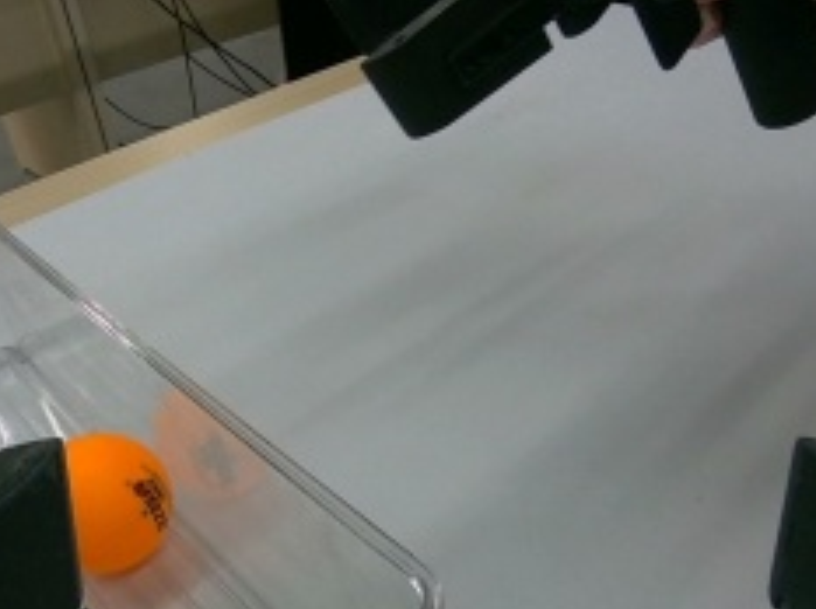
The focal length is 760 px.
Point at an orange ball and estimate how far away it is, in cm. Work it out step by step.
Pixel: (117, 502)
Edges: (112, 437), (133, 572)
Size in the image = √((133 − 112)² + (572 − 437)²) = 137 px
True size ≈ 4.0 cm
Depth = focal length × true size / size in the image = 760 × 4.0 / 137 = 22.2 cm
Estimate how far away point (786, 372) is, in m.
0.29
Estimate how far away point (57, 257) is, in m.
0.38
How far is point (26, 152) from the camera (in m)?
1.45
